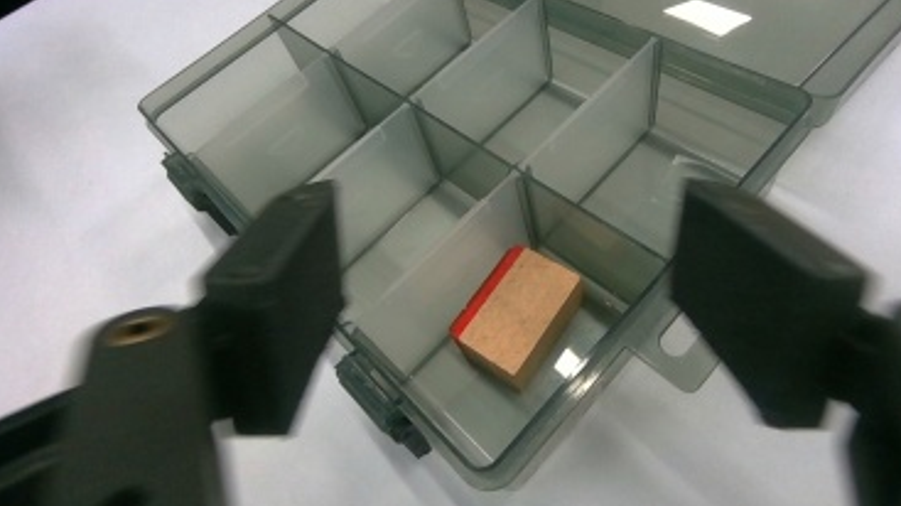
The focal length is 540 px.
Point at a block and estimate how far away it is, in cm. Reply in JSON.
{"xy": [516, 313], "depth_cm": 15.2}
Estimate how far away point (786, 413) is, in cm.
6.8
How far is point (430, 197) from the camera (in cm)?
20.1
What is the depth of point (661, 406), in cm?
14.7
